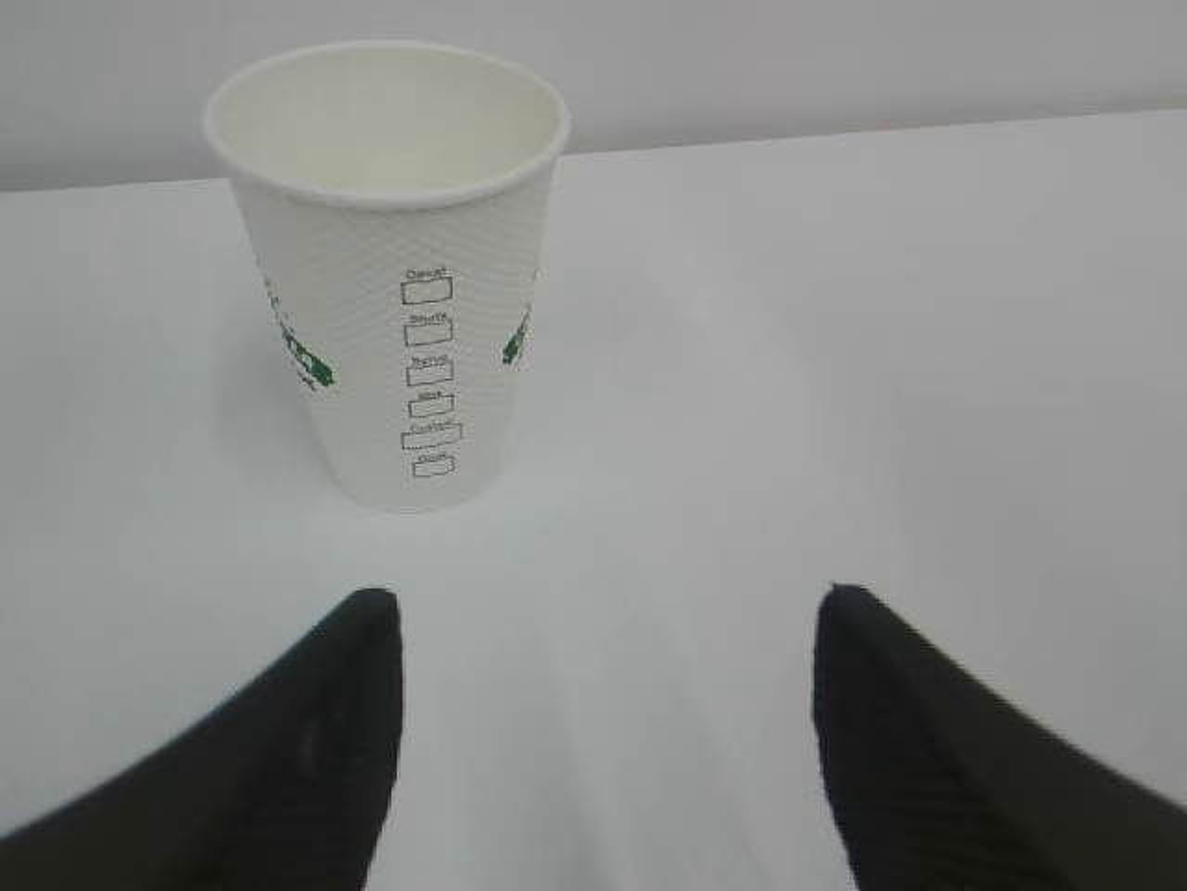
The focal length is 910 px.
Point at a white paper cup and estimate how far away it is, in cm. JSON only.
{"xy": [390, 166], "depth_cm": 27.2}
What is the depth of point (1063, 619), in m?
0.27
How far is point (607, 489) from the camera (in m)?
0.29
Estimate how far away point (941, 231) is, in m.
0.43
